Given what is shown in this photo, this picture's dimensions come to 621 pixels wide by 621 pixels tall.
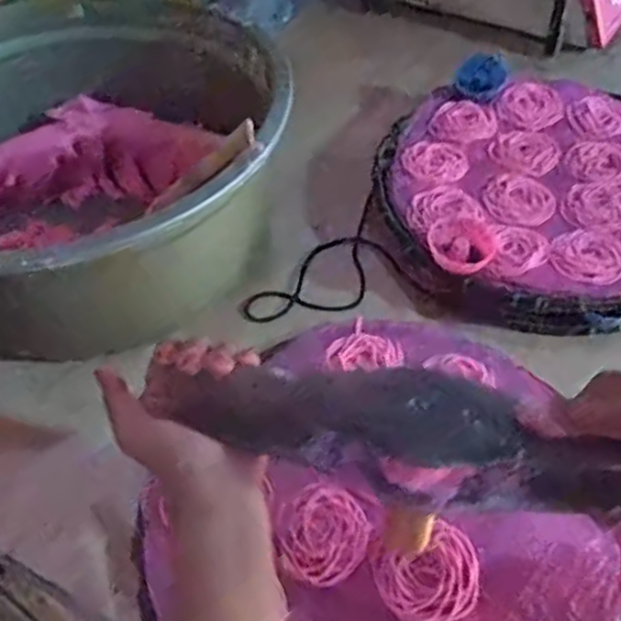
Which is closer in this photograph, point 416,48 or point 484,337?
point 484,337

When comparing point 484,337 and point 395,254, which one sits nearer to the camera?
point 484,337

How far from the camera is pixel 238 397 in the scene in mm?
440

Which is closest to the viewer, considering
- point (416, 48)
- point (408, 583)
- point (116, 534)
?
point (408, 583)

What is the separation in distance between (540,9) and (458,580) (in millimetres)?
803

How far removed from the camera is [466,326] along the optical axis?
0.666 m

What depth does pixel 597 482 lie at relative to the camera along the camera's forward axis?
16.08 inches

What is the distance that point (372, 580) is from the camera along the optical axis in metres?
0.485

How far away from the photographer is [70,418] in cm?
61.6

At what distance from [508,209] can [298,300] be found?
23.5 cm

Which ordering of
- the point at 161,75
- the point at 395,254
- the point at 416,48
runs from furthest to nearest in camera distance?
1. the point at 416,48
2. the point at 161,75
3. the point at 395,254

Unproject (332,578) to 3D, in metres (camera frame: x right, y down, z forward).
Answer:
(0.016, 0.187, 0.489)

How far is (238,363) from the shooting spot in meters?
0.432

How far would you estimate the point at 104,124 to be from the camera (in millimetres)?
801

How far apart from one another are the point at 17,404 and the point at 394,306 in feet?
1.154

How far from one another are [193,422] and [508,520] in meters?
0.243

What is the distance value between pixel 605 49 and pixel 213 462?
0.865 m

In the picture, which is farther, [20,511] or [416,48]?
[416,48]

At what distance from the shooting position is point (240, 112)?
2.630 ft

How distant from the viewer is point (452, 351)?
2.062 ft

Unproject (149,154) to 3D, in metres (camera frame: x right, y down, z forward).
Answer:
(-0.181, -0.175, 0.806)

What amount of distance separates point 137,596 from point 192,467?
0.132 metres

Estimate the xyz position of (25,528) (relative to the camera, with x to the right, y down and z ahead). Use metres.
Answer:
(-0.219, 0.168, 0.552)
